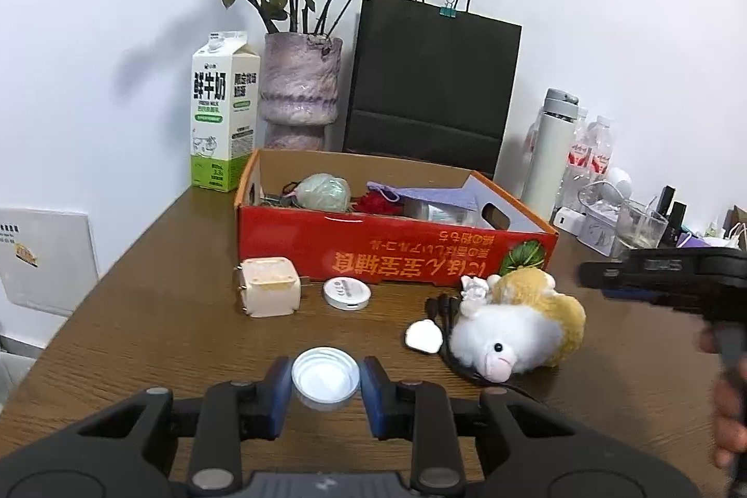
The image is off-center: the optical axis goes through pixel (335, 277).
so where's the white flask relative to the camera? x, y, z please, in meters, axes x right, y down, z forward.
[0.358, -0.186, 0.536]
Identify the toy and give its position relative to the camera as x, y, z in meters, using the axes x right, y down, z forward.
[0.139, 0.041, 0.257]
